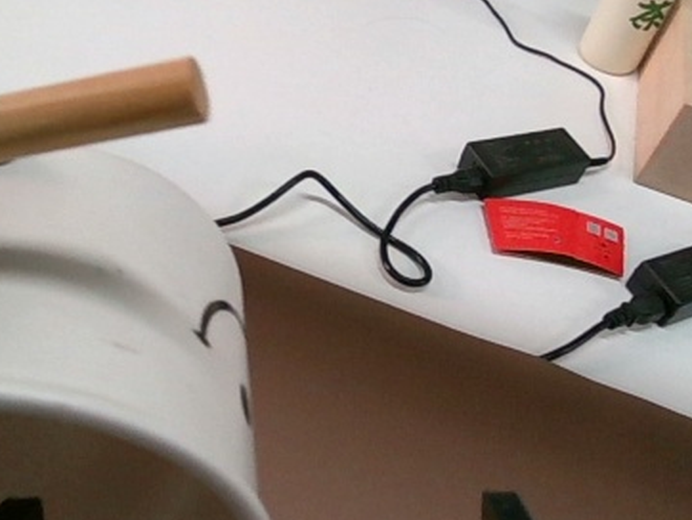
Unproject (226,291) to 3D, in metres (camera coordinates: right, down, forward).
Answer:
(-0.026, 0.007, 0.163)

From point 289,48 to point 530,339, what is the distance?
0.367 m

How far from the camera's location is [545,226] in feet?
1.970

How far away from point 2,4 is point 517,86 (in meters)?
0.506

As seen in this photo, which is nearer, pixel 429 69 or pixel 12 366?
pixel 12 366

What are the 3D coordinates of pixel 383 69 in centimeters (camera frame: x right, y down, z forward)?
(3.6, -18.7, 72.3)

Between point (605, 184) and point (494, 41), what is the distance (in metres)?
0.225

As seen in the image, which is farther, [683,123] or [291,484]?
[683,123]

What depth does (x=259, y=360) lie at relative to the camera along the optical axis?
1.519 ft

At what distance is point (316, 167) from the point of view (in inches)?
24.00

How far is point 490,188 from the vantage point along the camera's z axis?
2.006 ft

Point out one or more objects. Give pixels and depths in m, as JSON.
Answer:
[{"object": "cup", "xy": [43, 339], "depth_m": 0.111}]

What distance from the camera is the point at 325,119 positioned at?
65.2cm

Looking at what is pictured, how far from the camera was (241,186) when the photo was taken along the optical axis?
0.577 meters

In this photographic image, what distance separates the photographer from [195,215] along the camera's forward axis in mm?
173

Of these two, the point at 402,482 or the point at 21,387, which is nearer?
the point at 21,387

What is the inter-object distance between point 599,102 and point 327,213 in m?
0.351

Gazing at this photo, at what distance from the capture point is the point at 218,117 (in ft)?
2.053
